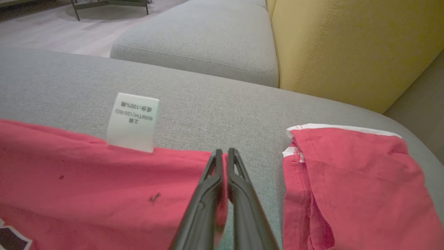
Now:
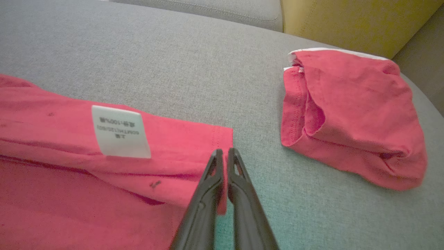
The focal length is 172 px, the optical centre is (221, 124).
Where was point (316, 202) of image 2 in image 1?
out of view
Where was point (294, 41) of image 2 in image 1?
[291, 101]
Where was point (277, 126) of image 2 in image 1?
[278, 227]
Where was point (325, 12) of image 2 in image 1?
[320, 67]
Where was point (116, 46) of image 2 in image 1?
[106, 121]
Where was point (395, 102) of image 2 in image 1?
[407, 191]
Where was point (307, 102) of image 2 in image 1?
[312, 205]
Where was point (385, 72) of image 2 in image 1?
[393, 151]
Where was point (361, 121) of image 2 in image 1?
[374, 224]
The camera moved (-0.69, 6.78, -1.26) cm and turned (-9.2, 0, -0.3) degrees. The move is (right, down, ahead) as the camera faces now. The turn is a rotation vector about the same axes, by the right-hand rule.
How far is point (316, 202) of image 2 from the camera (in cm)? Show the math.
Match in image 1: out of view, so can't triangulate
Estimated depth ≈ 15.1 cm
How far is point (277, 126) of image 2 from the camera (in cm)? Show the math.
Match in image 1: (278, 227)
Lens distortion: small
With the camera's turn undone = (278, 227) rotated by (9.2, 0, 0.3) degrees = (273, 193)
Disparity in y = 193 - 126 = 67 px
Pixels from centre = 193 - 124 = 69 px
Depth = (focal length · move down - pixels from centre · move ahead) / disparity = (172 · 6.78 - 69 · (-1.26)) / 67 = (1166.16 - (-86.94)) / 67 = 1253.1 / 67 = 18.7 cm
